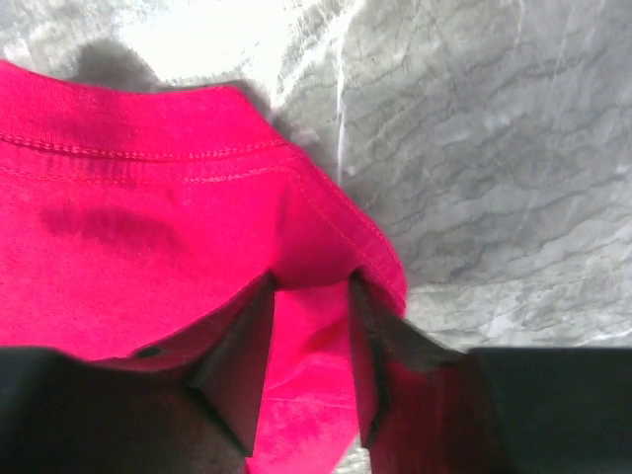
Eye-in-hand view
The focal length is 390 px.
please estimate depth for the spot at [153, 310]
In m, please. 0.162 m.
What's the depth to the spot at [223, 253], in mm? 144 mm.
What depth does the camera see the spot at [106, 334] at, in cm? 17.2 cm.
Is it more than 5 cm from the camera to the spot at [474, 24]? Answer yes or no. Yes.
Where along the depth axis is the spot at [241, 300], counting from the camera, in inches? 4.5 in.
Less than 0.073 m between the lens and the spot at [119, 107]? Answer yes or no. No.
